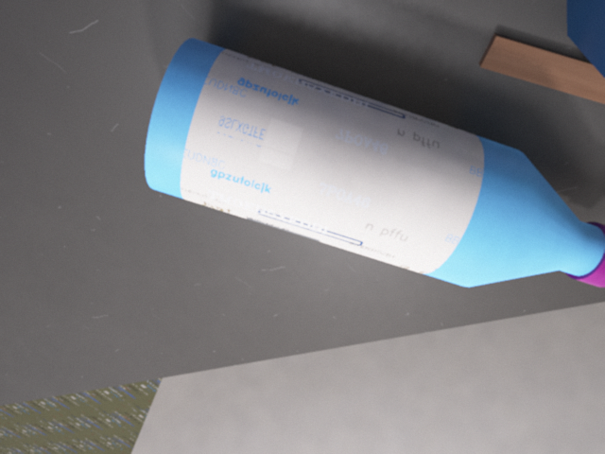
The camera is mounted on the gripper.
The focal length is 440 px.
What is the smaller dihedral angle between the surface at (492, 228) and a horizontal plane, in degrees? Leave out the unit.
28
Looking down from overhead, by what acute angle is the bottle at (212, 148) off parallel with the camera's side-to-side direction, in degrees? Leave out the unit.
16
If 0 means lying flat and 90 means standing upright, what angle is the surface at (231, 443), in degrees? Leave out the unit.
90
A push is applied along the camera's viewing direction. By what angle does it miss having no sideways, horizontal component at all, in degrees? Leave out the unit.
43
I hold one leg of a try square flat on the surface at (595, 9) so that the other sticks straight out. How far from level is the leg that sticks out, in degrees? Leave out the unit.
0
